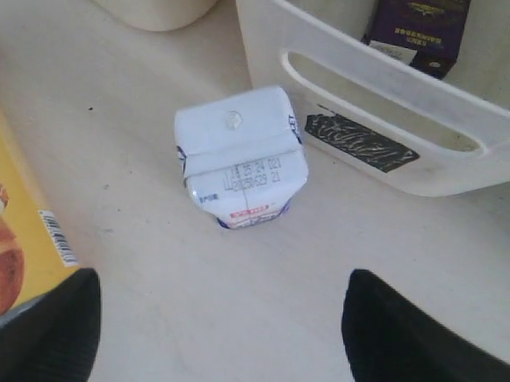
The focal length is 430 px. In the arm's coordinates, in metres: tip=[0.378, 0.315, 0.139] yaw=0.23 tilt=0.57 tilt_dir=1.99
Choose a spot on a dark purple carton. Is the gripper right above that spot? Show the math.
Dark purple carton: at (417, 26)
Where the gripper would land: (250, 285)
Error right in the image ≈ 0.095 m
Error up in the image ≈ 0.145 m
Image right, in the arm's axes = (cos(yaw), sin(yaw)) = (cos(0.23), sin(0.23)) = (0.974, 0.228)
Image up, in the arm's axes = (-sin(yaw), cos(yaw)) = (-0.228, 0.974)
Move = error right × image right + error up × image up = 0.095 × (0.974, 0.228) + 0.145 × (-0.228, 0.974) = (0.059, 0.163) m
Target = tip + move = (0.378, 0.315) + (0.059, 0.163) = (0.437, 0.478) m
Length of the move = √(0.059² + 0.163²) = 0.173 m
Lined up (within 0.02 m)? 0.173 ≥ 0.02, so no
